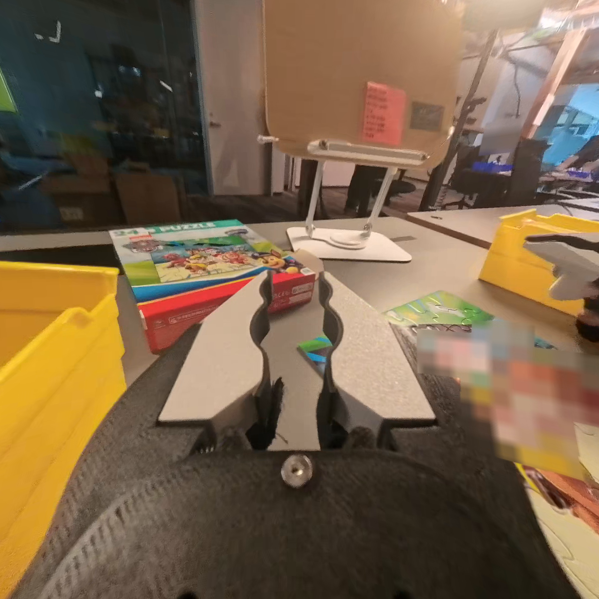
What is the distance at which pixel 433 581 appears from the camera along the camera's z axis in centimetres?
3.8

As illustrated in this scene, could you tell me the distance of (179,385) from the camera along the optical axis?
0.234 feet

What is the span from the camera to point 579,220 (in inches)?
17.71

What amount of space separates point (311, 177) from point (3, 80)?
11.620ft

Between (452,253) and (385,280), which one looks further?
(452,253)

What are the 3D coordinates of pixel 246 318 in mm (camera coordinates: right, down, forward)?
(-21, 7, 97)

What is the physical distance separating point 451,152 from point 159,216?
98.14 inches

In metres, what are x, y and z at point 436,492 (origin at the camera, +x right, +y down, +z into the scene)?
(0.026, 0.036, 0.047)

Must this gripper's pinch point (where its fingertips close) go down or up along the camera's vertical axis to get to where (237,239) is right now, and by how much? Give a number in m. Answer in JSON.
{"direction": "up", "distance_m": 0.070}

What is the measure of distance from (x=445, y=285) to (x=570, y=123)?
6.615 m

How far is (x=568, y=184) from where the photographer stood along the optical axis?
408.7 centimetres

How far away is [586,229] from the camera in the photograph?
17.58 inches

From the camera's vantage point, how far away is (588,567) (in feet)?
0.424

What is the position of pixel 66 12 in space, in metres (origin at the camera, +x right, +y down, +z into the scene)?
(-2.524, -3.120, 2.728)

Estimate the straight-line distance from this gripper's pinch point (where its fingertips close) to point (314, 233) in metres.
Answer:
0.395

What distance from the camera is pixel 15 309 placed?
0.430 feet

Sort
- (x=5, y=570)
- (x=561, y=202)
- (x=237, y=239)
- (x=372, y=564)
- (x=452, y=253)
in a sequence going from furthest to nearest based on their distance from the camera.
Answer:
(x=561, y=202) > (x=452, y=253) > (x=237, y=239) > (x=5, y=570) > (x=372, y=564)

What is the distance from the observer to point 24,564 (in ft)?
0.299

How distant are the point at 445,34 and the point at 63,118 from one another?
4.498 metres

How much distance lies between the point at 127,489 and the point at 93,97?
15.439 ft

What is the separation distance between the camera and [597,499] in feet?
0.512

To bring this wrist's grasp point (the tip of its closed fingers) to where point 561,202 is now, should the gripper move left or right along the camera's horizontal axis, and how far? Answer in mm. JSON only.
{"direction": "right", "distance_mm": 1382}

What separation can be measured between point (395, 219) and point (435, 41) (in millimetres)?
389

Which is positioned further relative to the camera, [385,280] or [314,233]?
[314,233]

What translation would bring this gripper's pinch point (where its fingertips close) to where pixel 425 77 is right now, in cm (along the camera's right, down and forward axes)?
(20.7, -35.0, 26.1)

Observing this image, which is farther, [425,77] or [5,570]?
[425,77]

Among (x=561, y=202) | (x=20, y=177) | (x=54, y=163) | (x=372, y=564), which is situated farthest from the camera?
(x=54, y=163)
